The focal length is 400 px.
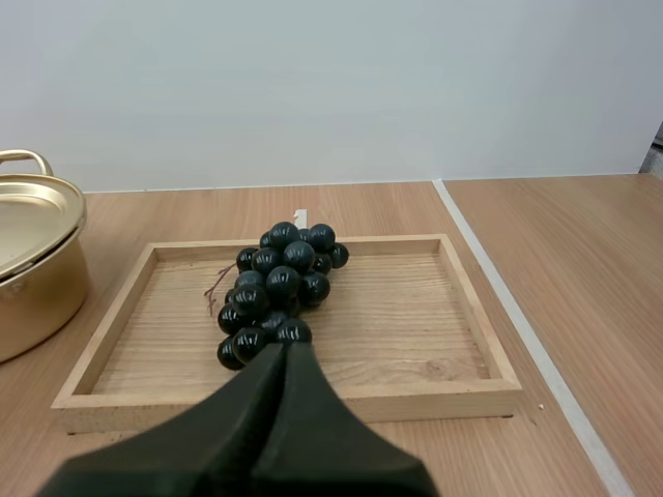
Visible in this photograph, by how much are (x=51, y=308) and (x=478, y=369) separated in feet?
0.953

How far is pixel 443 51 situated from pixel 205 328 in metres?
0.349

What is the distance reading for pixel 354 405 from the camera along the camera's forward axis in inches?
8.80

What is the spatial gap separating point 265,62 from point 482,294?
0.995 feet

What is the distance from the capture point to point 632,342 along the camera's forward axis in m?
0.279

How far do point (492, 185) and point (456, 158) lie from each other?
5.4 cm

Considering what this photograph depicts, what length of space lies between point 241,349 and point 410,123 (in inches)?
13.09

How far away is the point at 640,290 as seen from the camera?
0.323 m

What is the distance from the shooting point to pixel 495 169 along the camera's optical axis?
483mm

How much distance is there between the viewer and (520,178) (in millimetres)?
488

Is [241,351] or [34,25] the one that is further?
[34,25]

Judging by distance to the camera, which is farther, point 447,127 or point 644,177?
point 644,177

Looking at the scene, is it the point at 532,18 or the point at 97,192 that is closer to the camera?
the point at 532,18

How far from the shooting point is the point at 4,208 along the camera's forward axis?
0.305 m

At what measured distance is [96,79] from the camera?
402 mm

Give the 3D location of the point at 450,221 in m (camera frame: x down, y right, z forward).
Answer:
(-0.033, 0.119, 0.413)

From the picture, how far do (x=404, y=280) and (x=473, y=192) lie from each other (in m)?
0.197

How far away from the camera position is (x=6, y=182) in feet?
1.078

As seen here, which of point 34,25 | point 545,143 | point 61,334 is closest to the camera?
point 61,334

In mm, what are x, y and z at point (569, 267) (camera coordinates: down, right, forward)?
(13, 205, 348)

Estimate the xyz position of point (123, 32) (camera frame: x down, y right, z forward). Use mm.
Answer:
(-210, -200, 378)

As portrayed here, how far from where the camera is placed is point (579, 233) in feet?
1.284

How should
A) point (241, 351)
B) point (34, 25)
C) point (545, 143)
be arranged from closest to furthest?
point (241, 351)
point (34, 25)
point (545, 143)
